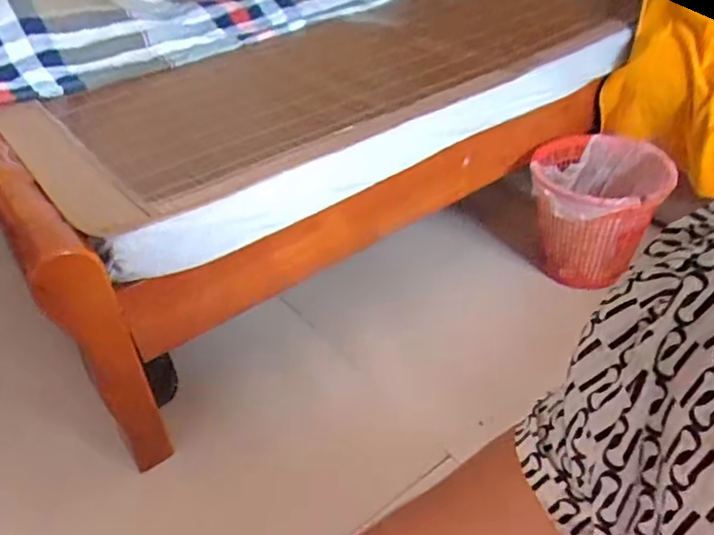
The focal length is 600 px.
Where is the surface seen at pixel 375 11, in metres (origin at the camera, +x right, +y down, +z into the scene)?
(0.063, -0.888, 2.090)

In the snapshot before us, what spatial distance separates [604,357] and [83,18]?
5.844 ft

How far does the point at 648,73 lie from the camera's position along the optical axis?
1441mm

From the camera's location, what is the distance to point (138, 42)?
5.133ft

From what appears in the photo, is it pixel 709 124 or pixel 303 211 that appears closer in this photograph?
pixel 303 211

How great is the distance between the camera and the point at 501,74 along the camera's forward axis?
1.326 meters

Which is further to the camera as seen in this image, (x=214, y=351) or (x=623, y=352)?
(x=214, y=351)

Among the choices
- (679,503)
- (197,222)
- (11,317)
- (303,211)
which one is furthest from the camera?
(11,317)

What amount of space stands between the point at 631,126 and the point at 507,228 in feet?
1.272

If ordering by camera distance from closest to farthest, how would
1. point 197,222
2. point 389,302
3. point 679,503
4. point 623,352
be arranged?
point 679,503
point 623,352
point 197,222
point 389,302

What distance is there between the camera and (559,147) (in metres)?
1.435

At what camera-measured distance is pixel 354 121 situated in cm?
115.0

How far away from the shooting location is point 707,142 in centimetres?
128.9

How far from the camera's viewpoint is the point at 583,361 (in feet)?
0.892

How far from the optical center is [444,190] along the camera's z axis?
128.5 centimetres

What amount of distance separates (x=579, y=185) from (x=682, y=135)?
23.7cm

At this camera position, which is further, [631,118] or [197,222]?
[631,118]

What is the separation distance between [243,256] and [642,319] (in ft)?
2.609

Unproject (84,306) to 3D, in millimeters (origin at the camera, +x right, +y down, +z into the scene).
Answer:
(-398, 57, 882)

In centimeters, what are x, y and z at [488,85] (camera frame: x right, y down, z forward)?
(28.1, -39.0, 129.2)

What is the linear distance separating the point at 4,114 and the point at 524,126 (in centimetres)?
115.1

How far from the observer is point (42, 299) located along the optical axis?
0.847m

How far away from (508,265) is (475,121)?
1.279 ft
